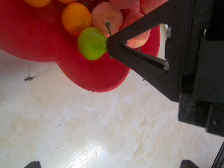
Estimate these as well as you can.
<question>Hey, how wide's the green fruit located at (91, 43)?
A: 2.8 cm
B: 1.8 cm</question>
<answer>A</answer>
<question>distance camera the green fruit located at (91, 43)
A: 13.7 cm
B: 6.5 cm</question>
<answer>A</answer>
